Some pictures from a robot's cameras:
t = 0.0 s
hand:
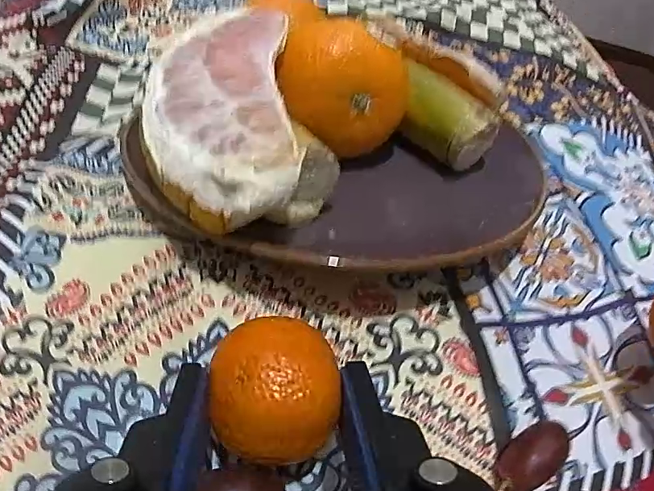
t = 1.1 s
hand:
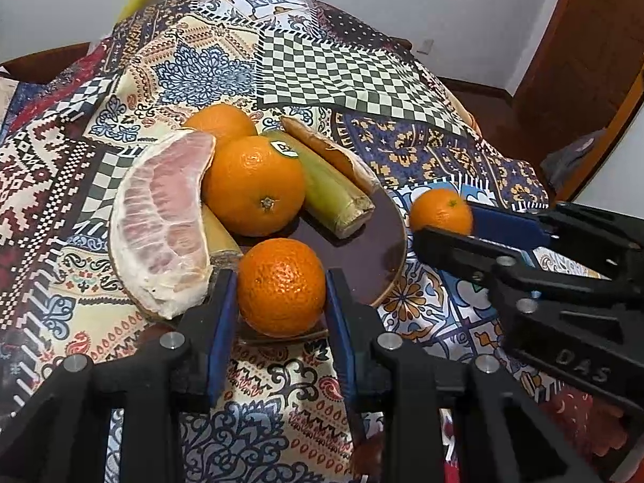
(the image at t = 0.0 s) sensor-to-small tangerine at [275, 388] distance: 106 mm
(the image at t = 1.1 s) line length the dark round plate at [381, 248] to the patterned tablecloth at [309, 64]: 308 mm
